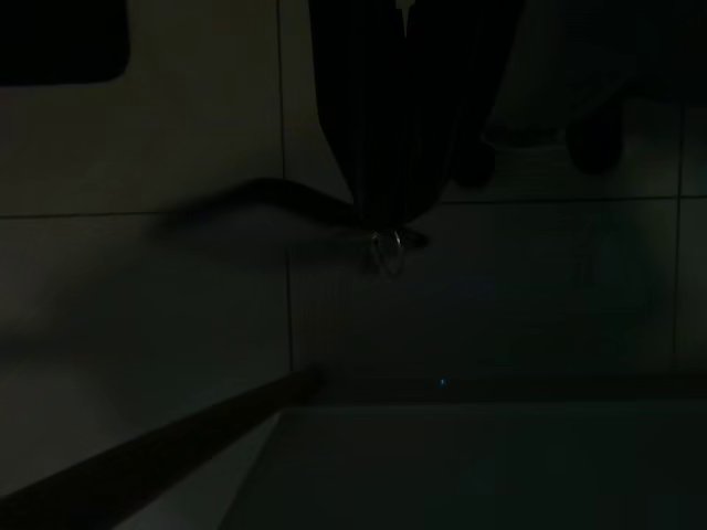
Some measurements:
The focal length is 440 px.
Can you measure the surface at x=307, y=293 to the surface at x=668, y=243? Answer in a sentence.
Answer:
My estimate is 0.488m.
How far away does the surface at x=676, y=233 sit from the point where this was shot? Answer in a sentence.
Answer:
It's 0.574m away.
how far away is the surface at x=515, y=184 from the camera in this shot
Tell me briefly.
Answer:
Depth: 0.586m.
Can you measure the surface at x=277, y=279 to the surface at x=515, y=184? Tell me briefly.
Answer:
About 0.346m, straight-line.
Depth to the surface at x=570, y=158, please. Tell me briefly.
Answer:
About 0.575m from the camera.
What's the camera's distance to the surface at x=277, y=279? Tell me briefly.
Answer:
Maybe 0.605m.
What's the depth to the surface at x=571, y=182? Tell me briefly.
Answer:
Depth: 0.580m.
